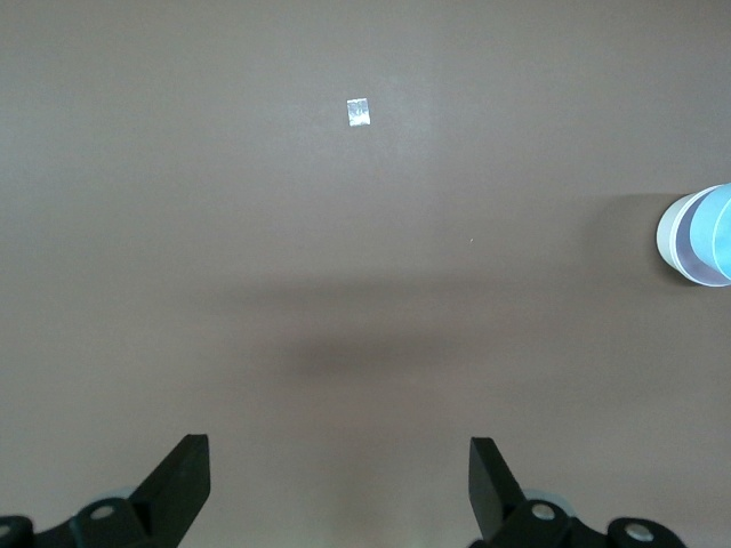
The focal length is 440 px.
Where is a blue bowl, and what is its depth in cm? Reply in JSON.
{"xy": [712, 219], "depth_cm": 46.3}
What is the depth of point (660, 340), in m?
0.58
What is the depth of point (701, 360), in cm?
59.0
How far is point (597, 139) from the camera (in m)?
0.53
